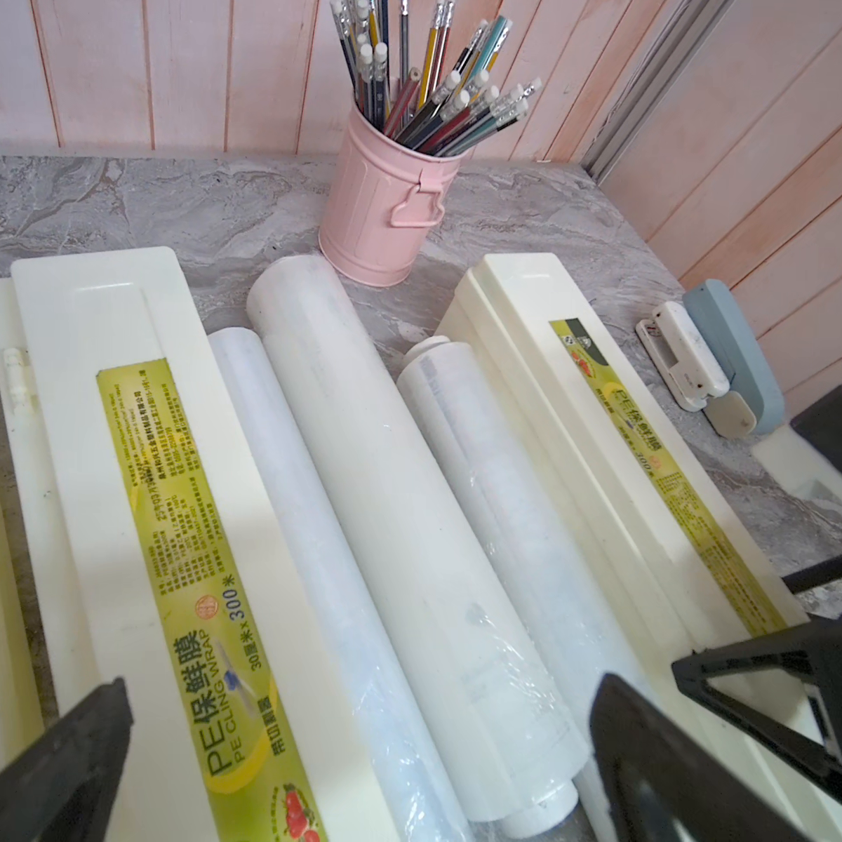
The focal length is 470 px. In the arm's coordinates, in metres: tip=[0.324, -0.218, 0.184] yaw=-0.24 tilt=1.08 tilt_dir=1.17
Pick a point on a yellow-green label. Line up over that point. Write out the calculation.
Yellow-green label: at (250, 764)
Spot straight below the gripper: (289, 726)
Error right in the image ≈ -0.012 m
Error up in the image ≈ -0.010 m
Image right, in the arm's axes = (cos(yaw), sin(yaw)) = (cos(-0.24), sin(-0.24)) = (0.971, -0.238)
Image up, in the arm's axes = (-sin(yaw), cos(yaw)) = (0.238, 0.971)
Move = error right * image right + error up * image up = -0.012 * (0.971, -0.238) + (-0.010) * (0.238, 0.971) = (-0.014, -0.007) m
Target = tip + move = (0.324, -0.218) + (-0.014, -0.007) = (0.310, -0.225) m
Distance to move = sqrt((-0.014)^2 + (-0.007)^2) = 0.016 m
Already lined up (within 0.02 m)? 0.016 < 0.02, so yes
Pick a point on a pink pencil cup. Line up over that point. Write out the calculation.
Pink pencil cup: at (386, 203)
Spot straight below the gripper: (289, 726)
Error right in the image ≈ 0.050 m
Error up in the image ≈ 0.317 m
Image right, in the arm's axes = (cos(yaw), sin(yaw)) = (cos(-0.24), sin(-0.24)) = (0.971, -0.238)
Image up, in the arm's axes = (-sin(yaw), cos(yaw)) = (0.238, 0.971)
Move = error right * image right + error up * image up = 0.050 * (0.971, -0.238) + 0.317 * (0.238, 0.971) = (0.124, 0.296) m
Target = tip + move = (0.324, -0.218) + (0.124, 0.296) = (0.448, 0.078) m
Distance to move = sqrt(0.124^2 + 0.296^2) = 0.321 m
Already lined up (within 0.02 m)? 0.321 >= 0.02, so no
